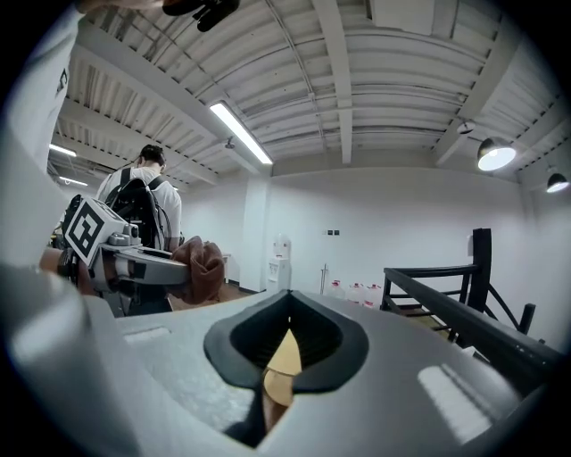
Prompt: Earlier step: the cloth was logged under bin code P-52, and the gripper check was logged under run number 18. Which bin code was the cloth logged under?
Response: The cloth was logged under bin code P-52.

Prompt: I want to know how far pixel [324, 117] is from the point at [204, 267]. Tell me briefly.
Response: Straight-line distance, pixel [324, 117] to the point at [204, 267]: 1.89m.

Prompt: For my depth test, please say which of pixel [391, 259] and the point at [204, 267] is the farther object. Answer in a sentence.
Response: Of the two, pixel [391, 259] and the point at [204, 267], the farther is pixel [391, 259].

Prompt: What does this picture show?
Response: It is a wide-angle view from a gripper camera in a white-walled room, with a person wearing a backpack and another gripper holding a brown cloth.

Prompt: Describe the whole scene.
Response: The room has white walls and a white ribbed ceiling with bright lights. On the left, someone in a white top with a black backpack stands beyond a gripper device carrying a black-and-white square marker and holding something brown and soft. A water dispenser and some clear bottles stand near the back wall, and a black railing is on the right.

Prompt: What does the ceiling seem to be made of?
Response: White-painted corrugated metal and beams.

